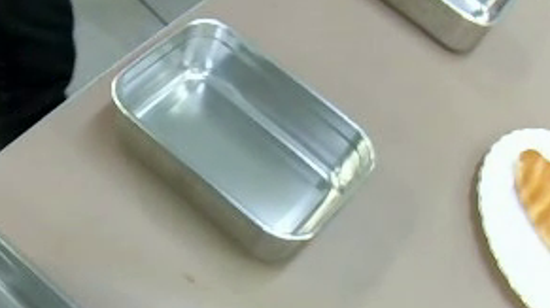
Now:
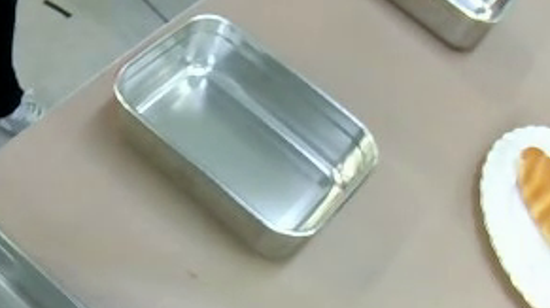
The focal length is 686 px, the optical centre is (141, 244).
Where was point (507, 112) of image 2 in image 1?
[505, 114]
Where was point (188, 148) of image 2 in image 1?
[185, 152]
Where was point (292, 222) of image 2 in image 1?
[289, 225]
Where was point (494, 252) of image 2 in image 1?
[492, 255]
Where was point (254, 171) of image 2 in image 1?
[251, 174]
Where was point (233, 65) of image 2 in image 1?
[230, 69]
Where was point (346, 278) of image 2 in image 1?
[344, 281]
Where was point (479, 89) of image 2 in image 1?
[476, 92]
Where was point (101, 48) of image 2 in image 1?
[100, 51]
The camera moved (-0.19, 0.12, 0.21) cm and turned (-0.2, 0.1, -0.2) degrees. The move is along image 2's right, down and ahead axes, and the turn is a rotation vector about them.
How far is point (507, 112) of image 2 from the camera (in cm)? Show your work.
In image 1: (505, 114)
Lens distortion: too large to triangulate
Depth by eye ~ 61.1 cm
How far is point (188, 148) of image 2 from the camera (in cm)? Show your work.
In image 1: (185, 152)
Lens distortion: small
With the camera's turn undone = (185, 152) rotated by (0.2, -0.1, 0.2) degrees = (184, 150)
Parallax in x = 184 - 188 = -4 px, too small to triangulate
Depth by eye ~ 52.8 cm
